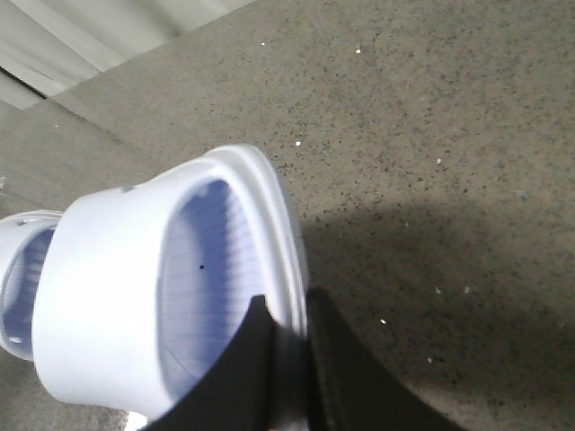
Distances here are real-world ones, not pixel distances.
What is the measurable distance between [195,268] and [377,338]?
15.0 cm

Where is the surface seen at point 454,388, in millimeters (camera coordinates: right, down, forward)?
(83, 92, 225)

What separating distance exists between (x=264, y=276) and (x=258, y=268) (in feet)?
0.119

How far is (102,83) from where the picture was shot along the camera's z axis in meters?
0.747

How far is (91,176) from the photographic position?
0.611 meters

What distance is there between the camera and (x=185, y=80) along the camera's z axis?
567 mm

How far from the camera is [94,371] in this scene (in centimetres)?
13.0

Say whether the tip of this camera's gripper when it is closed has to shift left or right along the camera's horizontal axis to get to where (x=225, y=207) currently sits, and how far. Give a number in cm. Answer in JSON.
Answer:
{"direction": "left", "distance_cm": 2.2}

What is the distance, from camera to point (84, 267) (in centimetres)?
13.5

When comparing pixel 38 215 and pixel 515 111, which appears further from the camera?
pixel 515 111

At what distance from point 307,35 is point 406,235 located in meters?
0.260

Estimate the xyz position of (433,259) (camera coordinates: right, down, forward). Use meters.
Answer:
(0.085, 0.031, 0.262)

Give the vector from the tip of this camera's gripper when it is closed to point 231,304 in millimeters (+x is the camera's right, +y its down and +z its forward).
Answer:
(-21, 1, 31)

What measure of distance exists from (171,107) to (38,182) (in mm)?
322

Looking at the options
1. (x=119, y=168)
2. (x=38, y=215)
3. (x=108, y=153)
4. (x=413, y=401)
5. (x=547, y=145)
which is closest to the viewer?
(x=413, y=401)

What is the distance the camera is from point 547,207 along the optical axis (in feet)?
0.778

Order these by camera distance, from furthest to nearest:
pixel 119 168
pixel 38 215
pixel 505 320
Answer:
pixel 119 168 → pixel 505 320 → pixel 38 215

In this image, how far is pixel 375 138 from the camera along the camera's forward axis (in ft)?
1.088

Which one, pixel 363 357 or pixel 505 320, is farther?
pixel 505 320

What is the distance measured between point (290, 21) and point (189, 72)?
0.534 feet

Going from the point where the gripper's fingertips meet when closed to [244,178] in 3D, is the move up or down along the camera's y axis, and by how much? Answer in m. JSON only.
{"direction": "up", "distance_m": 0.040}

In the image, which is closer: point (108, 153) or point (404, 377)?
point (404, 377)

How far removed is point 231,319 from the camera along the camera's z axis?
0.480ft

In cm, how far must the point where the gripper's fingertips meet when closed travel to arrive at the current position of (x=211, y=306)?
4.2

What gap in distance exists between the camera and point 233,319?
0.479 feet

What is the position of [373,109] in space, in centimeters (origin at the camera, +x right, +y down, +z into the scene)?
(6.5, -7.7, 34.7)

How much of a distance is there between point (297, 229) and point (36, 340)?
0.298ft
